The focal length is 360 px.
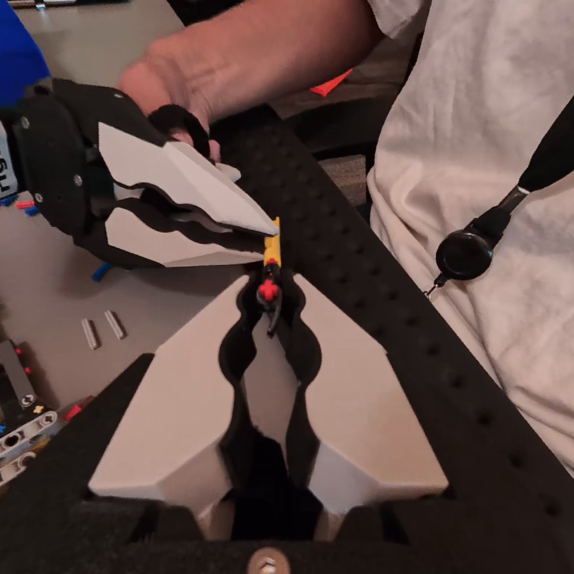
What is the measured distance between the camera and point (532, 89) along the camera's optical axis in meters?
0.217

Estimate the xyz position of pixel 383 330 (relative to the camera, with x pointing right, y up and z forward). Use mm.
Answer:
(55, -28, 208)

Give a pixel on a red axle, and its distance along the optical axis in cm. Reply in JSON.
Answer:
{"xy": [267, 291], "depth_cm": 12.8}

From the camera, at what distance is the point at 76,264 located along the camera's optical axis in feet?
0.842

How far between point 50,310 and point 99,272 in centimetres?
4.0

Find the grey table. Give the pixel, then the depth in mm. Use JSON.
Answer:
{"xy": [46, 302], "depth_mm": 232}

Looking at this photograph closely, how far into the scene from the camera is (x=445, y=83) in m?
0.265

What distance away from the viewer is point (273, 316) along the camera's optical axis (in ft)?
0.412

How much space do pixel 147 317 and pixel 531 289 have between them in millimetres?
234

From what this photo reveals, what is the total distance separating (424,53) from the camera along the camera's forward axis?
0.931ft

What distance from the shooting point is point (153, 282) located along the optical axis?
25.0 cm

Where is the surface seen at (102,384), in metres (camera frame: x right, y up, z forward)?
(-0.106, -0.057, 0.196)

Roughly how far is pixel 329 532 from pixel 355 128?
1.366 feet

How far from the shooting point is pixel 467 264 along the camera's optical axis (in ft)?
0.745

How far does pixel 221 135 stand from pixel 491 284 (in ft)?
0.864

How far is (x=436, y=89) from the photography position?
27.3cm
